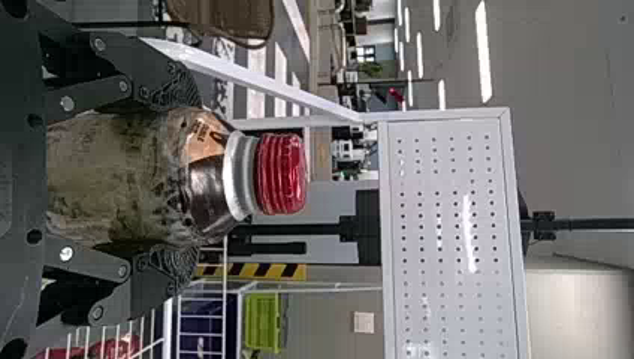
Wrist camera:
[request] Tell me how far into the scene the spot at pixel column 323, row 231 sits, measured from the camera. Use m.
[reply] 1.39 m
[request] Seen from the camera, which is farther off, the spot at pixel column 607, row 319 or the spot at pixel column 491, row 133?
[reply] the spot at pixel column 607, row 319
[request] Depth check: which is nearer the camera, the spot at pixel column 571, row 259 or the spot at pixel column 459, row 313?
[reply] the spot at pixel column 459, row 313
